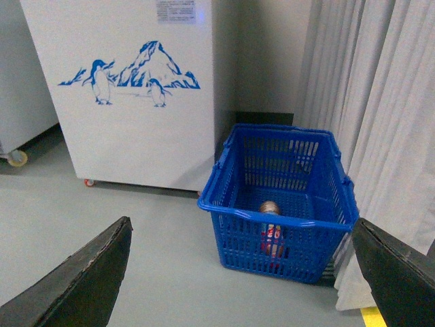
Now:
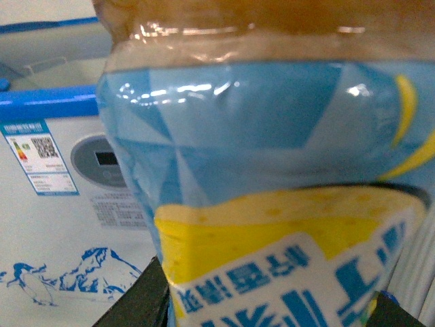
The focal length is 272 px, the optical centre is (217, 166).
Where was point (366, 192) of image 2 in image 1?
out of view
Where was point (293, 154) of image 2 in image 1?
out of view
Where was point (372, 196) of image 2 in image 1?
out of view
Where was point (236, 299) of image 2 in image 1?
out of view
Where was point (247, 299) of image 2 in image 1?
out of view
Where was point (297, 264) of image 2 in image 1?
moved
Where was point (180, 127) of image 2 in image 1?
out of view
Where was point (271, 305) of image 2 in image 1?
out of view
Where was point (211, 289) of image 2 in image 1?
out of view
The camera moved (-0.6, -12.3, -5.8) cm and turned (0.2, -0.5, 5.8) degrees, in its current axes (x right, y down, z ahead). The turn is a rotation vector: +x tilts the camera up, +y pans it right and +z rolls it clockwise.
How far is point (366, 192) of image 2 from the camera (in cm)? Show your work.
In image 1: out of view, so can't triangulate
Estimated depth ≈ 9.5 cm
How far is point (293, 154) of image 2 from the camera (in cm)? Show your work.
In image 1: out of view, so can't triangulate
Estimated depth ≈ 10.7 cm
